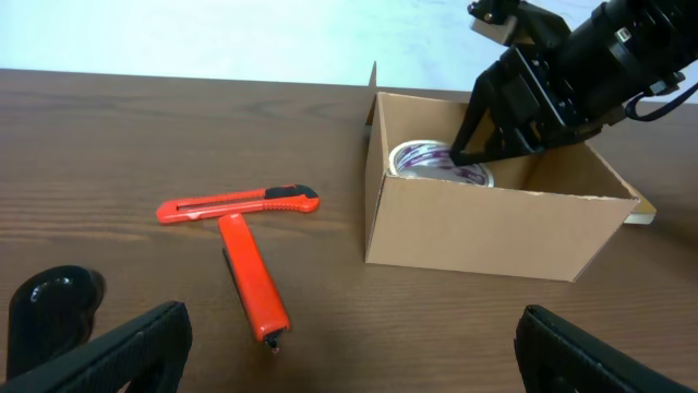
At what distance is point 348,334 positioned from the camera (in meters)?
0.256

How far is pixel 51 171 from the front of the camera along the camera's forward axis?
0.357 metres

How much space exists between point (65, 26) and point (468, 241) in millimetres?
621

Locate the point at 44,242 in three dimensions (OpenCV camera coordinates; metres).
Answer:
(-0.253, 0.038, 0.288)

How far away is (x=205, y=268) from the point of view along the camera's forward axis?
286 millimetres

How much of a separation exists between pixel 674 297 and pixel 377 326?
27.7 cm

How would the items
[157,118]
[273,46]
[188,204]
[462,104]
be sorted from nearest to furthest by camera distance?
[188,204]
[462,104]
[157,118]
[273,46]

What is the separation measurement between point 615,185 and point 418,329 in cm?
19.5

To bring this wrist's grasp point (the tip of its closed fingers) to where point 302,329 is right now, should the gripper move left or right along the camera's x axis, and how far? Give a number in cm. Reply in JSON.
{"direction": "left", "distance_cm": 3.5}

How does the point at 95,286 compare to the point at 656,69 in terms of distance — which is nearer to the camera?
the point at 656,69

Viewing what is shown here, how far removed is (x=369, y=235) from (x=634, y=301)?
0.792 ft

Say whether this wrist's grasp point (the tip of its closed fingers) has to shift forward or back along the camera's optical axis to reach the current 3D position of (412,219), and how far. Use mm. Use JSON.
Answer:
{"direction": "forward", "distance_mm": 180}

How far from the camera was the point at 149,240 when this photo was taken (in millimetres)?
302

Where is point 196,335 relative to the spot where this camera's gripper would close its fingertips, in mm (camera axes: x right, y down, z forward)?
(-106, 62, 147)

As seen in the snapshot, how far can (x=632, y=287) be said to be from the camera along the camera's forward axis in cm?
32.0

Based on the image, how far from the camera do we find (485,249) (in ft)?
0.973

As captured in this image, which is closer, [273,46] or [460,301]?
[460,301]

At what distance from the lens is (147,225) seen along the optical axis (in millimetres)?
315

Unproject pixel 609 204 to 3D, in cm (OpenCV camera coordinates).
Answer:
(19.3, 0.6, 26.3)

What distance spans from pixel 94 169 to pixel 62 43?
29.8 centimetres

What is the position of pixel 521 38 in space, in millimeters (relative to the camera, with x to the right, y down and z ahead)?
(134, -125, 277)

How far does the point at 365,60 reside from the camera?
0.594 metres

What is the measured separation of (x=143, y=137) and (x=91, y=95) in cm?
14.9

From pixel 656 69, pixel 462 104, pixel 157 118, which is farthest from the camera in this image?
pixel 157 118

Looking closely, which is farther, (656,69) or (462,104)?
(462,104)

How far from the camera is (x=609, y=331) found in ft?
0.923

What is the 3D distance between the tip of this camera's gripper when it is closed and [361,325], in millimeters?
179
